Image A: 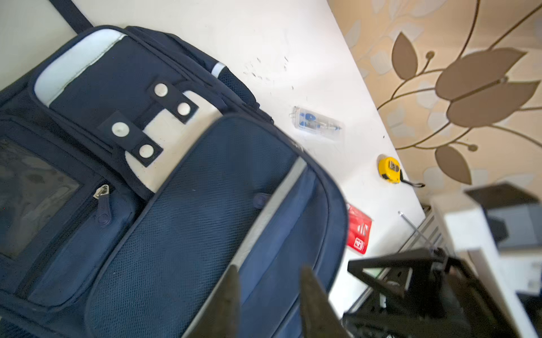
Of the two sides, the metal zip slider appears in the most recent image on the left.
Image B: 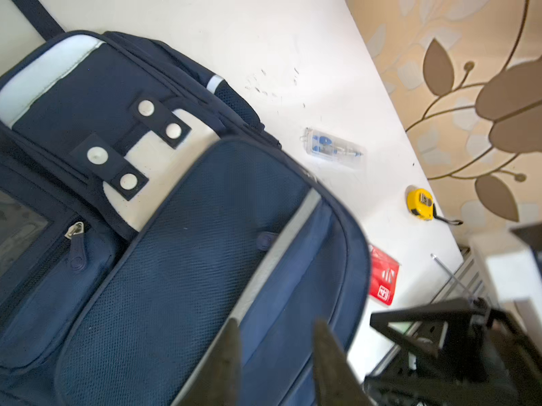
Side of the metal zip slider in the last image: left.
